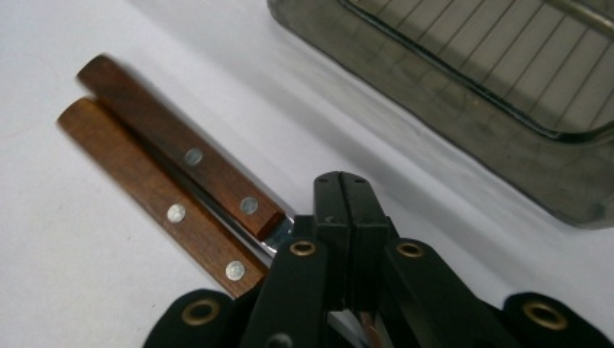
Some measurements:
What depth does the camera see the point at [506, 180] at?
11.0 centimeters.
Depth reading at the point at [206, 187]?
10.4 centimeters.
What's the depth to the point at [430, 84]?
9.7 centimeters.
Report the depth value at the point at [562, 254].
10.6 centimeters.
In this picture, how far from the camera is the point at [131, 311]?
10.2 centimeters.
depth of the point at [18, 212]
11.2 centimeters.
